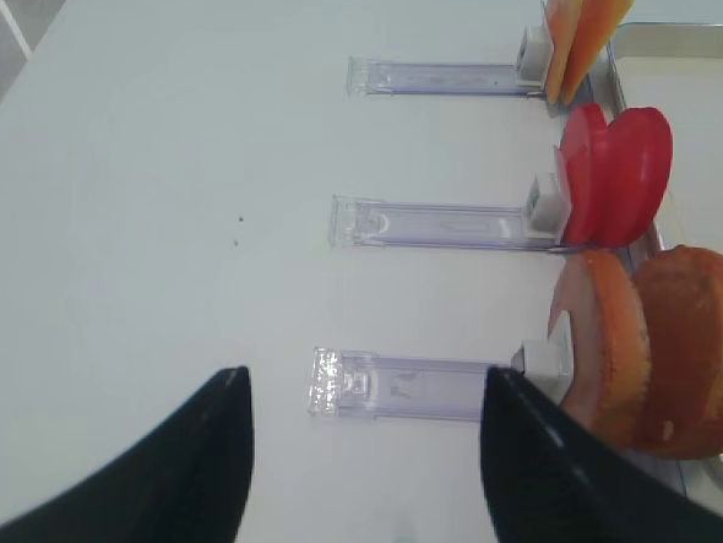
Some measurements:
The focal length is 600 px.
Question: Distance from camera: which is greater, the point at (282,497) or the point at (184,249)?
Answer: the point at (184,249)

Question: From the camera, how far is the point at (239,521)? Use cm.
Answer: 11.0 cm

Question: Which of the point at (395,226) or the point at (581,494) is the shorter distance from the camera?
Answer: the point at (581,494)

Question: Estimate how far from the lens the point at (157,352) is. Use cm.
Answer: 35.4 cm

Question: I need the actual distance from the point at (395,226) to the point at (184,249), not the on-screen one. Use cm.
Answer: 14.0 cm

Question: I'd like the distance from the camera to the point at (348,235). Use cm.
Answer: 39.7 cm

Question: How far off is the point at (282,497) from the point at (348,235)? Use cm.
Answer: 16.7 cm

